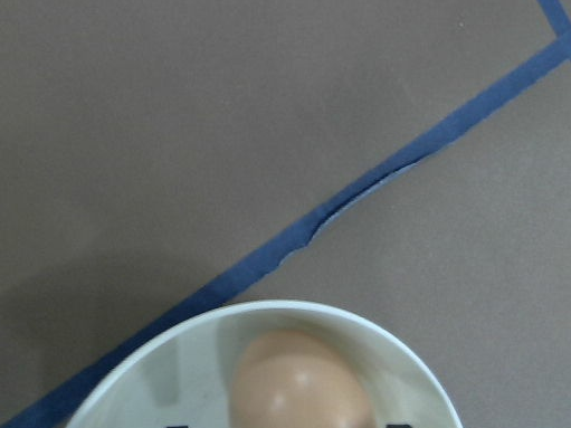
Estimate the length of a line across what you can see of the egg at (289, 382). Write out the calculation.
Real size ≈ 4.1 cm
Endpoints: (231, 382), (359, 382)
Size in the image = 359 − 231 = 128 px
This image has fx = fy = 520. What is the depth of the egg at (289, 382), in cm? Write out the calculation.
Depth = focal length × real size ÷ size in the image = 520 × 4.1 ÷ 128 = 16.7 cm
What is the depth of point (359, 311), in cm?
19.4
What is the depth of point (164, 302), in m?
0.177
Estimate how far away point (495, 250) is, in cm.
20.8
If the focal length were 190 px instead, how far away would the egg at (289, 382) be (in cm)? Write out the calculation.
Depth = focal length × real size ÷ size in the image = 190 × 4.1 ÷ 128 = 6.1 cm
